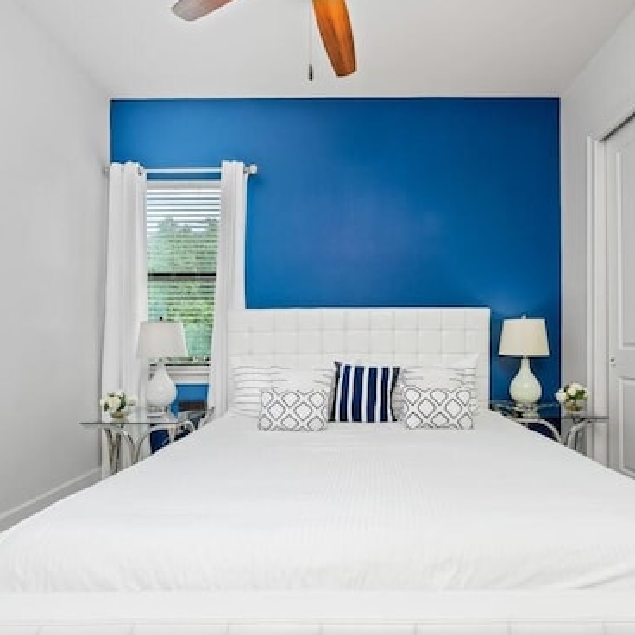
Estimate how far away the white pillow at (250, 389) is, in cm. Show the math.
Opposite edges: (252, 357), (252, 416)
Physical size ≈ 34.1 cm
Size in the image = 416 − 357 = 59 px
Focal length ≈ 580 px
Depth = focal length × physical size / size in the image = 580 × 34.1 / 59 = 335.2 cm
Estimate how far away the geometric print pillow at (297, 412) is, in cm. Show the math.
Opposite edges: (259, 409), (328, 409)
Physical size ≈ 34.2 cm
Size in the image = 328 − 259 = 69 px
Depth = focal length × physical size / size in the image = 580 × 34.2 / 69 = 287.5 cm
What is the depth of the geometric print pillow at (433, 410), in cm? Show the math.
Opposite edges: (402, 407), (473, 408)
Physical size ≈ 35.6 cm
Size in the image = √((473 − 402)² + (408 − 407)²) = 71 px
Depth = focal length × physical size / size in the image = 580 × 35.6 / 71 = 290.8 cm
